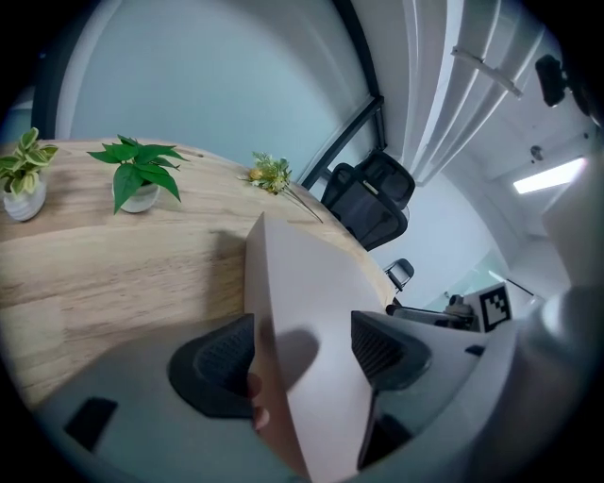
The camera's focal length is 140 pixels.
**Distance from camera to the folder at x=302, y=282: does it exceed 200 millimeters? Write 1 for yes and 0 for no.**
0

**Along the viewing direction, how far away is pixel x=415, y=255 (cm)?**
227.7 centimeters.

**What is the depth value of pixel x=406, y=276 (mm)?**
2339 millimeters.

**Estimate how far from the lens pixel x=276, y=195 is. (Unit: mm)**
445 millimeters.

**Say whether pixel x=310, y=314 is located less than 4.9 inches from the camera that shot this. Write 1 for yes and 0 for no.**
1

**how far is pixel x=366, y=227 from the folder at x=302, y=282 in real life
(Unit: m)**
0.712 meters.

